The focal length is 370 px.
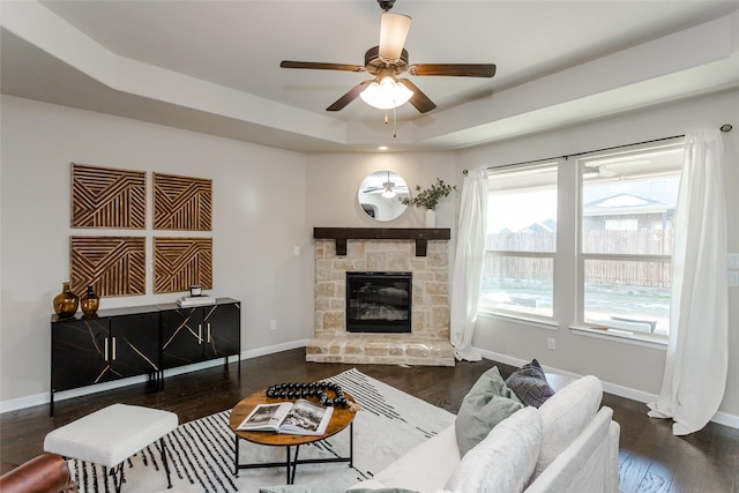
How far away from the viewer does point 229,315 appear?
392 centimetres

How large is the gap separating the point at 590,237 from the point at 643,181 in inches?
25.8

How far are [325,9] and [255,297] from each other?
10.7 ft

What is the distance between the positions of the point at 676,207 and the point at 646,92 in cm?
97

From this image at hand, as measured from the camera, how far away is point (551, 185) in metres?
4.00

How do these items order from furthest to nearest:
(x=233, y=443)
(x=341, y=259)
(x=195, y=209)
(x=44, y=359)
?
(x=341, y=259) > (x=195, y=209) > (x=44, y=359) > (x=233, y=443)

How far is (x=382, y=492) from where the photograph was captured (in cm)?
100

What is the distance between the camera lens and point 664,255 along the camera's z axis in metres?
3.20

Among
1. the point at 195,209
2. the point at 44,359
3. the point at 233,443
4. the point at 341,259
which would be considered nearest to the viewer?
the point at 233,443

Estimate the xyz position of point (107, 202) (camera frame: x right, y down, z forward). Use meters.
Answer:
(-2.48, -0.42, 3.49)

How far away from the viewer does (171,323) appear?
353 cm

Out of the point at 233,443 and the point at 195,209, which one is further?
the point at 195,209

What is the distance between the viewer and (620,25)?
242 centimetres

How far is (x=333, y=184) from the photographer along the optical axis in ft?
16.1

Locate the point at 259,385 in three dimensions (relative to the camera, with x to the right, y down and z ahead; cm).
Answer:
(-108, 136, 360)

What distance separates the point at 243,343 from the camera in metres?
4.41

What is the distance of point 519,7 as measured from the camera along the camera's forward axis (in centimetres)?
227

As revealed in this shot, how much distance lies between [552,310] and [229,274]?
363 cm

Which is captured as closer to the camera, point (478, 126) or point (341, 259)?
point (478, 126)

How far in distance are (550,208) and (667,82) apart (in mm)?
1550

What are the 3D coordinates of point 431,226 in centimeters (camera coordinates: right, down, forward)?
(78, -25, 466)

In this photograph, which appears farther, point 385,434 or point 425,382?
point 425,382

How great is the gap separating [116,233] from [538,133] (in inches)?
174
